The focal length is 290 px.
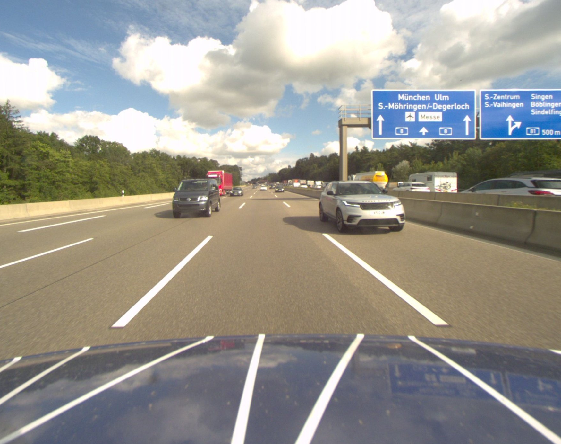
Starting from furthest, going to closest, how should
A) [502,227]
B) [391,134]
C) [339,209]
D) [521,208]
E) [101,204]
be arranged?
[391,134] > [101,204] > [339,209] > [521,208] > [502,227]

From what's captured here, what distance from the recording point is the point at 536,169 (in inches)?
1571

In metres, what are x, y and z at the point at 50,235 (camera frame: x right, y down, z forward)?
(-8.53, 0.49, 10.41)

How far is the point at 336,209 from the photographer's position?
36.9ft

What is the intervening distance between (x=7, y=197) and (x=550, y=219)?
5754 cm

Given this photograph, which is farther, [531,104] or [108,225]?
[531,104]

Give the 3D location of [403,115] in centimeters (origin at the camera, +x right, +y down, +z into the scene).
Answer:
(1049, -925, 2499)

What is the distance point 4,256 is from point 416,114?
2778 cm

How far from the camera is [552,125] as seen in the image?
25876 millimetres

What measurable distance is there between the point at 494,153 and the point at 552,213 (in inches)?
1962

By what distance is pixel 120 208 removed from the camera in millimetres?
23684

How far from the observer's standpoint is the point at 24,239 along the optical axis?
9828 millimetres

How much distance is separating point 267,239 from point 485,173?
57.1m

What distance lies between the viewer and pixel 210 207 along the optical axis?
14597mm

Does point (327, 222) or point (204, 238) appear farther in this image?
point (327, 222)

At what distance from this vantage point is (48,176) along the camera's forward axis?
162 ft

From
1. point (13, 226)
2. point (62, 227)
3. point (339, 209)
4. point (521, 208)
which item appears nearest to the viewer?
point (521, 208)

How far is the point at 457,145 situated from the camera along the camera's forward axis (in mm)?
80601

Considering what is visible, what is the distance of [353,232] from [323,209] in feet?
6.51

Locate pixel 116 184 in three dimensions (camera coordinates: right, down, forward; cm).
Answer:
(-4091, -950, 6948)

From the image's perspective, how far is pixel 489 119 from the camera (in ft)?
83.6

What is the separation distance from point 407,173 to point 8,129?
259ft

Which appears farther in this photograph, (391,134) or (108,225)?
(391,134)
